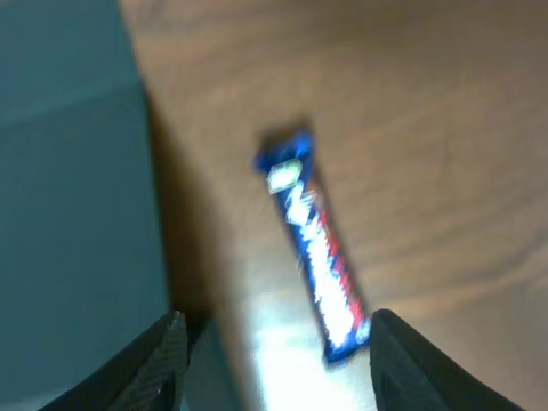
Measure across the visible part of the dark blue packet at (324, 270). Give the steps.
Real size: about 14.0 cm
Opposite edges: (282, 144), (352, 353)
Apparent size = sqrt((352 - 282)^2 + (353 - 144)^2) = 220 px
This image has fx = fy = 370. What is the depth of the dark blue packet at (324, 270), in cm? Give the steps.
Distance from the camera = focal length * real size / apparent size = 370 * 14.0 / 220 = 23.5 cm
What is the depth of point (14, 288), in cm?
20.6
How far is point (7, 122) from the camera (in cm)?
24.6
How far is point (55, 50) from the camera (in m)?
0.245
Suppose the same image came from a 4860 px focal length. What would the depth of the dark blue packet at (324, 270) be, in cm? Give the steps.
Distance from the camera = focal length * real size / apparent size = 4860 * 14.0 / 220 = 309.3 cm
